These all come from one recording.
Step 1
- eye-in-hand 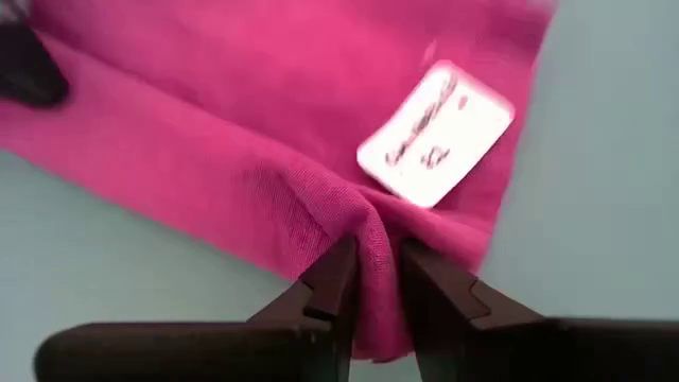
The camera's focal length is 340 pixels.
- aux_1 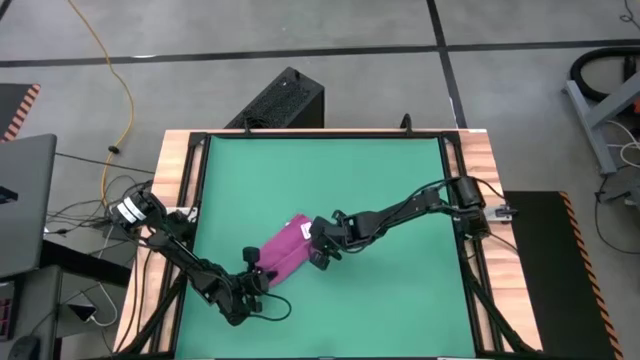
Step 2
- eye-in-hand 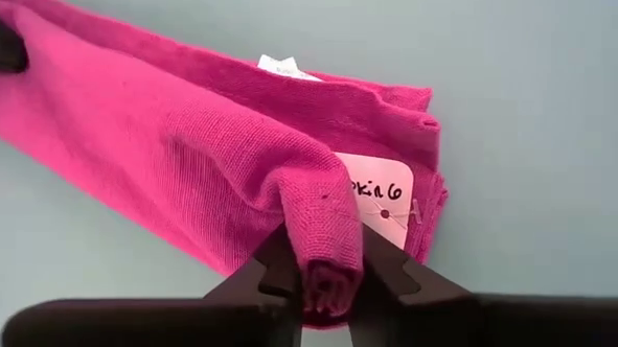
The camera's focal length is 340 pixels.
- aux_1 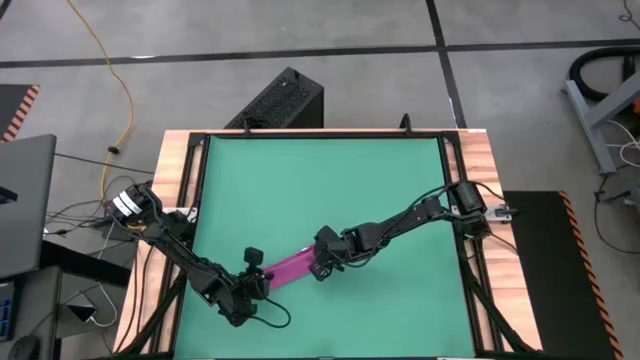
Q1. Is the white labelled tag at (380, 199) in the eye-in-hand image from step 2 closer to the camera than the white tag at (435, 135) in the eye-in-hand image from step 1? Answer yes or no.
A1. yes

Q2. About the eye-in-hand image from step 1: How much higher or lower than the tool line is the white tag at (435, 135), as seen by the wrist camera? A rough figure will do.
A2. up: 3 centimetres

